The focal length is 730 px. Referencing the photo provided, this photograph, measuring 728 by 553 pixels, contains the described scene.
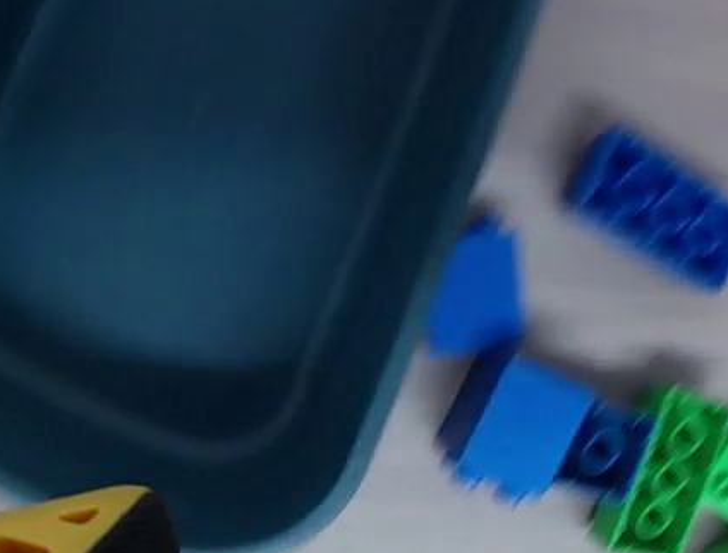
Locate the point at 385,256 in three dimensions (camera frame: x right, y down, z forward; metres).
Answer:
(0.007, -0.006, 0.221)

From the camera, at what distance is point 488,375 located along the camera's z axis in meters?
0.23

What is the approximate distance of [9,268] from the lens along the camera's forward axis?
0.730 feet

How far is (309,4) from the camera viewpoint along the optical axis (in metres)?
0.23

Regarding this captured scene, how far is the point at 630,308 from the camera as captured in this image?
25.3 cm

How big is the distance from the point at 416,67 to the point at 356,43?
0.02m

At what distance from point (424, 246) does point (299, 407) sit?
0.08 meters

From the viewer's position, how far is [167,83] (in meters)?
0.23

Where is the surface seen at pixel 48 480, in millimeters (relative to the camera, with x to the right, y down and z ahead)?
(-87, 57, 177)

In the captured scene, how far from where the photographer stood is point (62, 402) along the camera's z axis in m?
0.22

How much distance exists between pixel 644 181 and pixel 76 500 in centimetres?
20.5

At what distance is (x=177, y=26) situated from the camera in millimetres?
228

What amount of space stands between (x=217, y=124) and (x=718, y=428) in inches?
8.05

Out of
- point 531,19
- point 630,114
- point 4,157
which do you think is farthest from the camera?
point 630,114

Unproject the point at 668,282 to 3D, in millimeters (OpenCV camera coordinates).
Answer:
(114, 4, 255)

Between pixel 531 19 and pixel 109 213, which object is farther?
pixel 109 213

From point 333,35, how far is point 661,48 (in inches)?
5.00

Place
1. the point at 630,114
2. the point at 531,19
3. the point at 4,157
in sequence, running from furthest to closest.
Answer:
1. the point at 630,114
2. the point at 4,157
3. the point at 531,19

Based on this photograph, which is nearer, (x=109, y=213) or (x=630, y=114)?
(x=109, y=213)

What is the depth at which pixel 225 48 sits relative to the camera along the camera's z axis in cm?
23.0

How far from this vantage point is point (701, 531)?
0.26 meters

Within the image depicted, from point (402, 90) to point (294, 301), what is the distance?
0.259 ft

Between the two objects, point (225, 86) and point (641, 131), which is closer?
point (225, 86)
